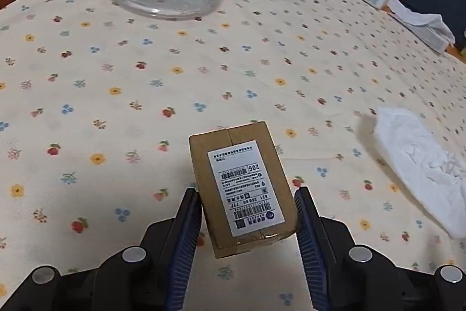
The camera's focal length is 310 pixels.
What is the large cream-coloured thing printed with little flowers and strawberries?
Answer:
It is a tablecloth.
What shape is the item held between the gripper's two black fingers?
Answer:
A rectangular block
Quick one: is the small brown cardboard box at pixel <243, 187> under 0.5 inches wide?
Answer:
no
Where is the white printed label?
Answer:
The white printed label is on the brown box.
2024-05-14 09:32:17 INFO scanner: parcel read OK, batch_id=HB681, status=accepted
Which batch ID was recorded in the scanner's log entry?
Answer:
HB681
